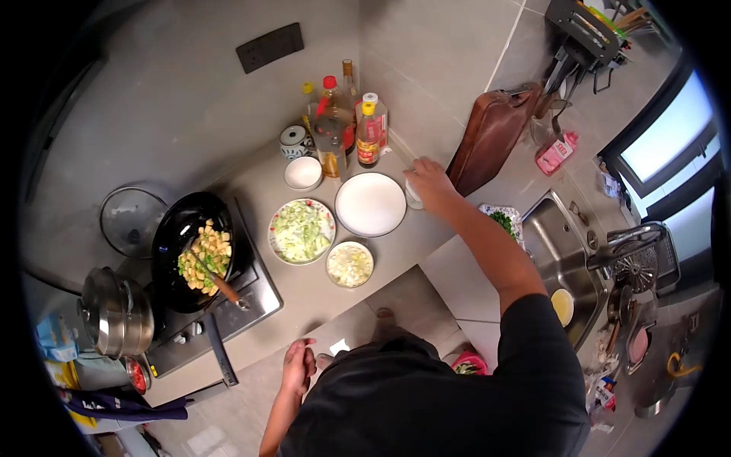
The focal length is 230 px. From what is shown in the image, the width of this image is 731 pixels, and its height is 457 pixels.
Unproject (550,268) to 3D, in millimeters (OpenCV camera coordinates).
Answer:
(842, 182, 875)

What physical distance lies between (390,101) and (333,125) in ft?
0.721

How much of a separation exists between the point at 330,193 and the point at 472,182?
1.475ft

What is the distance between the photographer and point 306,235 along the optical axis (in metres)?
0.606

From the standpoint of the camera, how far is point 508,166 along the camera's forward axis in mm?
2488

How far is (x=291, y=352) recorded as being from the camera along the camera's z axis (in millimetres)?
433

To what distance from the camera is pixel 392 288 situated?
1.604 meters

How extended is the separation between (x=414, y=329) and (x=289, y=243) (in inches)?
54.52

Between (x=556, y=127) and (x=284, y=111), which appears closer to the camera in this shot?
(x=556, y=127)

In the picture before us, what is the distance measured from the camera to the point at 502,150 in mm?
556

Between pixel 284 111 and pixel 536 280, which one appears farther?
pixel 284 111

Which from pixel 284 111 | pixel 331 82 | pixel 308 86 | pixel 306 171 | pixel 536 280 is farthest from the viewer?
pixel 284 111

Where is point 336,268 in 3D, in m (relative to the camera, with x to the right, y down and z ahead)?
(-0.094, 0.095, 0.562)

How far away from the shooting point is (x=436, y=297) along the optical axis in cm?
144.5

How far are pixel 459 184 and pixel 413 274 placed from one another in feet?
3.389

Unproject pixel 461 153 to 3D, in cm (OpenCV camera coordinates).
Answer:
(18.8, -16.7, 46.7)

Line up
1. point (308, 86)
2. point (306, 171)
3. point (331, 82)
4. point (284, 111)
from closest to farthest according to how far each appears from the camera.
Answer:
point (331, 82), point (308, 86), point (306, 171), point (284, 111)

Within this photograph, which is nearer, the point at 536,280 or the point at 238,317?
the point at 536,280

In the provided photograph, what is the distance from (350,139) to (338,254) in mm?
351

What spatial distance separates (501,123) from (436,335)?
152.9 cm

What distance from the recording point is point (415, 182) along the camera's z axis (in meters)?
0.519

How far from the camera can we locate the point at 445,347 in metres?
1.491

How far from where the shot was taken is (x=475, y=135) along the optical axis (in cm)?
39.8
